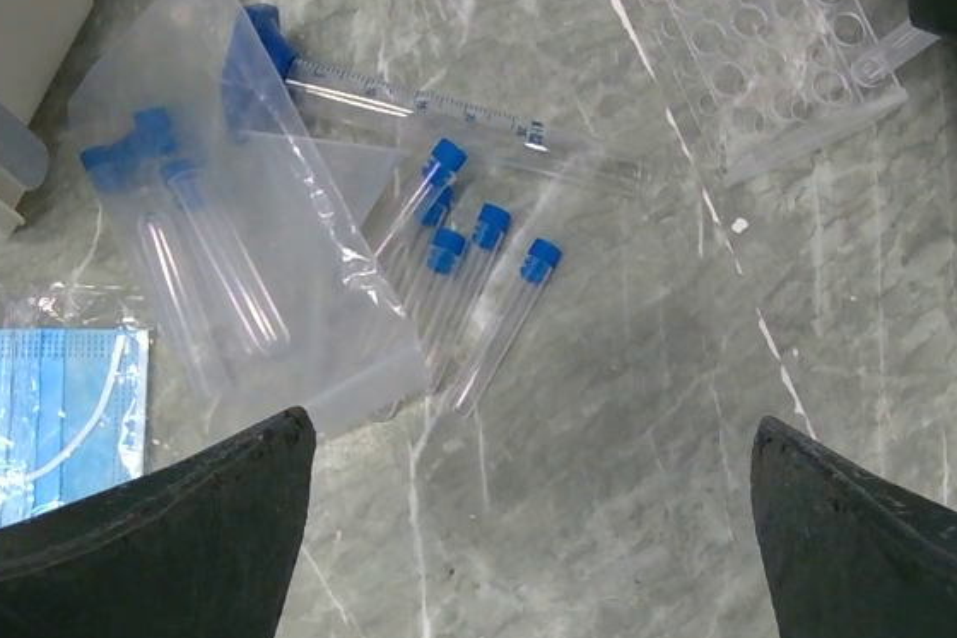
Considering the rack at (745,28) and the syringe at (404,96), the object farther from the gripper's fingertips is the rack.
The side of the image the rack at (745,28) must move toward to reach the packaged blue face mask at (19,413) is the left.
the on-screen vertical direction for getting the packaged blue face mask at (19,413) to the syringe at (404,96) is up
